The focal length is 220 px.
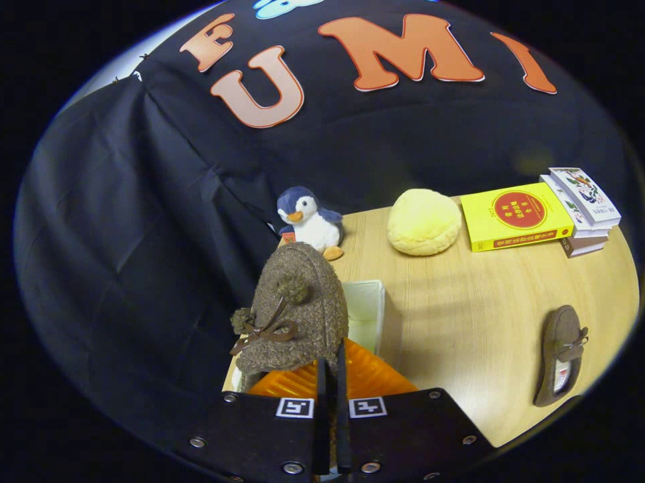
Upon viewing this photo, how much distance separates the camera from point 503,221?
355mm

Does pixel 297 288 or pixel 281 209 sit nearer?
pixel 297 288

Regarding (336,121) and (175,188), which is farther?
(175,188)

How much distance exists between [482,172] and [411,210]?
1.123ft

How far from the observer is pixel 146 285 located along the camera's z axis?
54.2 cm

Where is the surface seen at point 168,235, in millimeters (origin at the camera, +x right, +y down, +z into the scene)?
(-563, -30, 665)

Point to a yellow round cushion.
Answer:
[424,221]

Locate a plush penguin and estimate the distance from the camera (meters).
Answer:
(310, 221), 0.521 meters

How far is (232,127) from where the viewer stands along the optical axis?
0.648 meters

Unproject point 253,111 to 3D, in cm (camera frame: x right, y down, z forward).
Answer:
(-22.7, -48.4, 56.9)

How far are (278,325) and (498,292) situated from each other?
40.1cm

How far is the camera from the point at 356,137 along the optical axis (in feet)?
1.873

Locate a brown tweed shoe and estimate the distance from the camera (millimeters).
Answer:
(293,315), 133 millimeters

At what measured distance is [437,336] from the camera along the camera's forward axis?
0.313 metres

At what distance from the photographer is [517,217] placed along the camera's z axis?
0.336m

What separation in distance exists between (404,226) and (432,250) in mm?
82

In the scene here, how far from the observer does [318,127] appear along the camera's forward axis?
0.575m

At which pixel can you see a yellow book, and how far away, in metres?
(514,215), 0.342 metres

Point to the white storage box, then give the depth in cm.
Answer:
[381,305], 24.3 cm

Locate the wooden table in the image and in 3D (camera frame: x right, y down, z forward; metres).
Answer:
(474, 315), at (0.270, 0.149, 0.303)

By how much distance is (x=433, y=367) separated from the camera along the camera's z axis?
27.3cm

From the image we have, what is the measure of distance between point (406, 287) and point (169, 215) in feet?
2.708

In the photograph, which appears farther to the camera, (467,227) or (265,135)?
(265,135)
